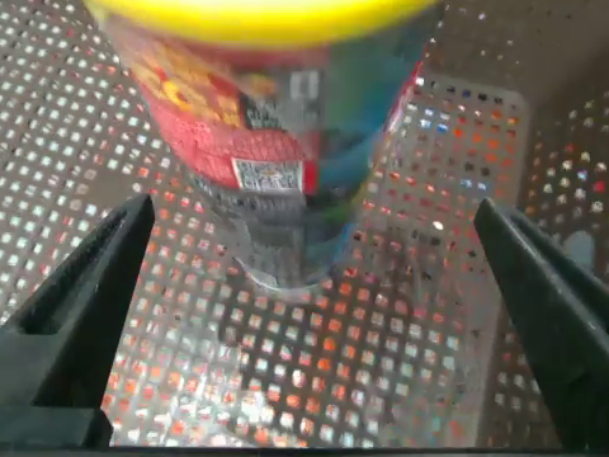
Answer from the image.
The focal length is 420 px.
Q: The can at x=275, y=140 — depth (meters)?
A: 0.068 meters
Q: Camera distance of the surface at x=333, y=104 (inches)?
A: 2.4 inches
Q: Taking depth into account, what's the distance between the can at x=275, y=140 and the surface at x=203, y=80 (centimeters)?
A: 1.6 centimeters
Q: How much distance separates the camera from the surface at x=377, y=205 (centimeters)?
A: 25.8 centimeters
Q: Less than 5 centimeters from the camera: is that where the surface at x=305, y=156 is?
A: no
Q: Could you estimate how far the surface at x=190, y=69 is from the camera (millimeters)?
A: 54 millimeters
